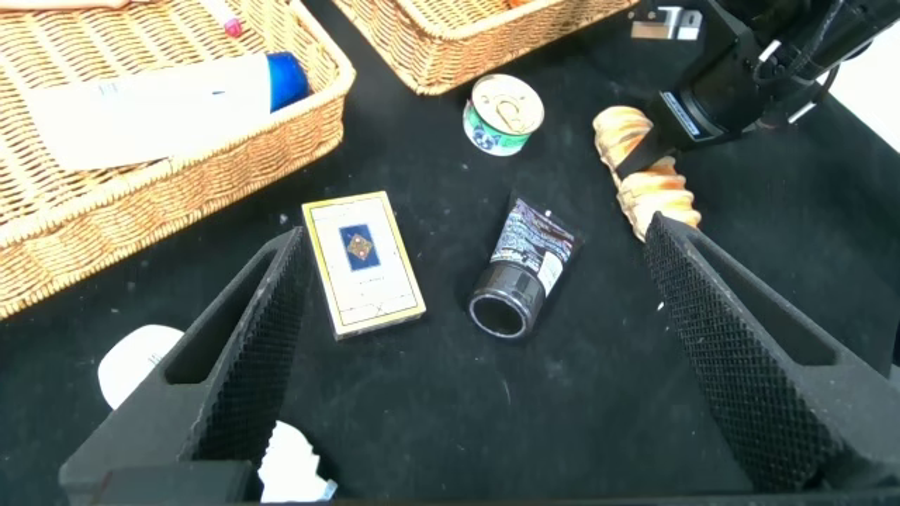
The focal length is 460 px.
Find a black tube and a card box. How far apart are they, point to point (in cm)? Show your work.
Black tube: at (523, 267), depth ≈ 31.4 cm
Card box: at (363, 263), depth ≈ 31.1 cm
Gap in the image plane ≈ 11.0 cm
Depth gap = 31.4 - 31.1 = 0.3 cm
Straight-line distance = sqrt(gap in the image plane^2 + depth gap^2) = sqrt(11.0^2 + 0.3^2) = 11.0 cm
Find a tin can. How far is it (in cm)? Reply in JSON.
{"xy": [502, 113], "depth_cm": 37.7}
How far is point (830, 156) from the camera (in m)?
0.54
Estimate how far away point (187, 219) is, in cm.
30.1
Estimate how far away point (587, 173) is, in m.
0.42
